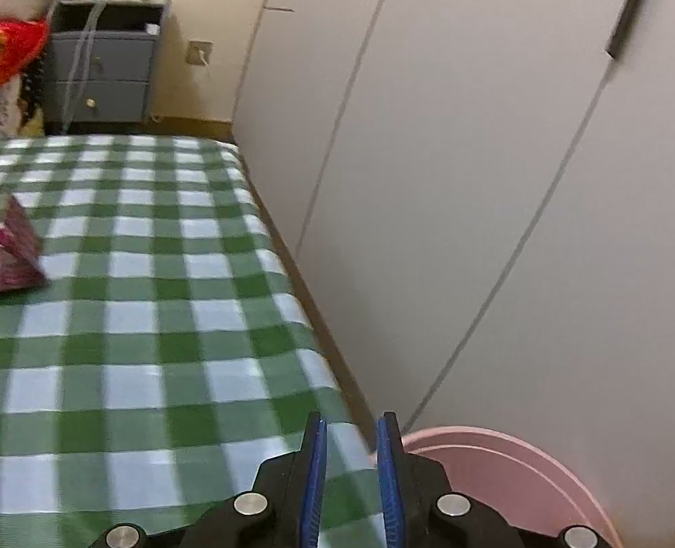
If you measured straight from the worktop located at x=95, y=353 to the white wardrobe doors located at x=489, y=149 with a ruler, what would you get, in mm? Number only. 387
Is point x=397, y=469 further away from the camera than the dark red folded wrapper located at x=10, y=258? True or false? false
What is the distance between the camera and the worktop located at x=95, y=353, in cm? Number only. 21.3
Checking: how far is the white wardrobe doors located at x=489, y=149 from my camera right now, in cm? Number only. 39.4
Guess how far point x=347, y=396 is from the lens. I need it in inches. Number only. 25.5
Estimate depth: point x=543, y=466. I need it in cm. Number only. 28.7
